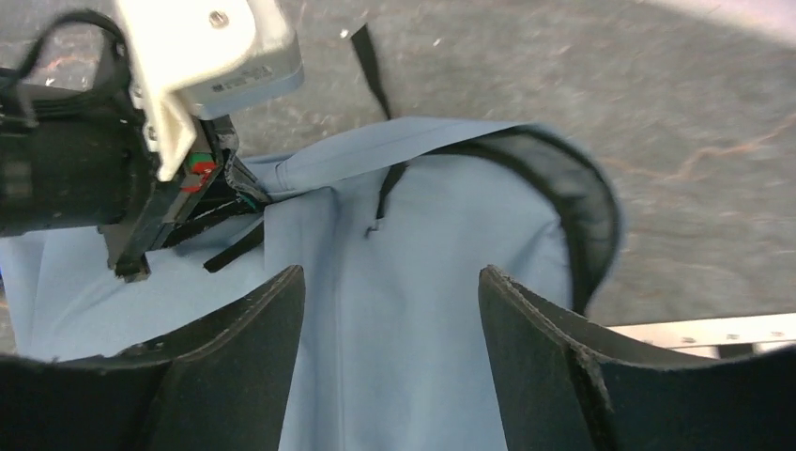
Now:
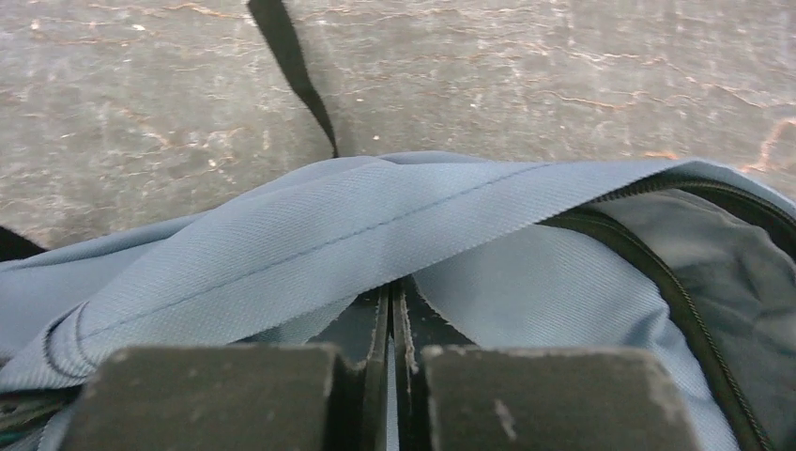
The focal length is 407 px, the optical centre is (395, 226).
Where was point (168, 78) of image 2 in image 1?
[306, 82]
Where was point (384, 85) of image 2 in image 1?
[432, 97]
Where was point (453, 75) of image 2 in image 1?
[476, 96]
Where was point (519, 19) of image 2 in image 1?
[526, 64]
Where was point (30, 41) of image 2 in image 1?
hidden
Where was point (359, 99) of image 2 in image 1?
[415, 105]
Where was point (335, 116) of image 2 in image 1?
[399, 113]
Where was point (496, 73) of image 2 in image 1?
[505, 97]
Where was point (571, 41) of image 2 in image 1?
[560, 80]
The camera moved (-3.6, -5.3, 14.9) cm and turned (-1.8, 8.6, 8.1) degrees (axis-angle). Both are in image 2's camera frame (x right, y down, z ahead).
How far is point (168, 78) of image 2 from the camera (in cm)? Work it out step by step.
Same point in image 1: (306, 82)
Lens distortion: small
Corrected for the turn = (306, 82) rotated by (1.8, -8.6, -8.1) degrees = (216, 79)
Parallax in x = 216 - 168 = 48 px
Pixels from centre = 216 - 395 = -179 px
Depth = (focal length · move right - pixels from centre · move ahead) / parallax = (407 · (-3.6) - (-179) · 14.9) / 48 = (-1465.2 - (-2667.1)) / 48 = 1201.9 / 48 = 25.0 cm
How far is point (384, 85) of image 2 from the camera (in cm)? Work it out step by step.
Same point in image 1: (432, 97)
Lens distortion: small
Corrected for the turn = (432, 97) rotated by (1.8, -8.6, -8.1) degrees = (351, 83)
Parallax in x = 351 - 384 = -33 px
Pixels from centre = 351 - 395 = -44 px
Depth = (focal length · move right - pixels from centre · move ahead) / parallax = (407 · (-3.6) - (-44) · 14.9) / (-33) = (-1465.2 - (-655.6)) / (-33) = -809.6 / (-33) = 24.5 cm
